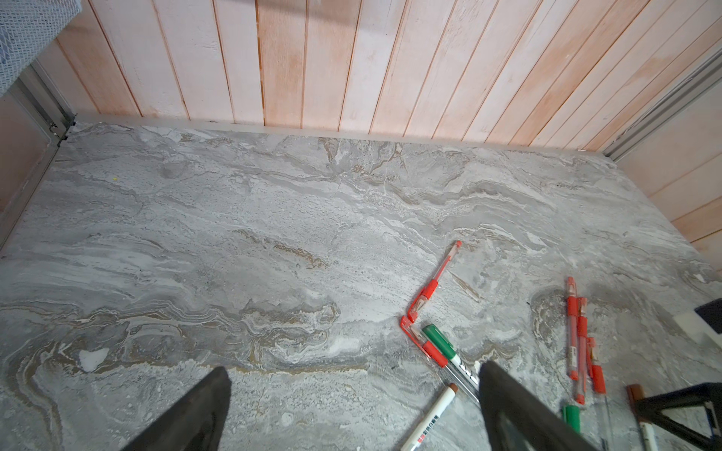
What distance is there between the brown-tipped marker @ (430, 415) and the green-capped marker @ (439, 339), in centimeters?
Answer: 7.2
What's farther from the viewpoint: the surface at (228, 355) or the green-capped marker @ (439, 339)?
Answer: green-capped marker @ (439, 339)
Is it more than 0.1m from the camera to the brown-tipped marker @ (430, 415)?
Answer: Yes.
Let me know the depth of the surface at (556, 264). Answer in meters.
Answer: 0.412
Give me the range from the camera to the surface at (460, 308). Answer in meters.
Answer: 0.332
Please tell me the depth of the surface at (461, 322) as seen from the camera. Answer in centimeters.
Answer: 32.1
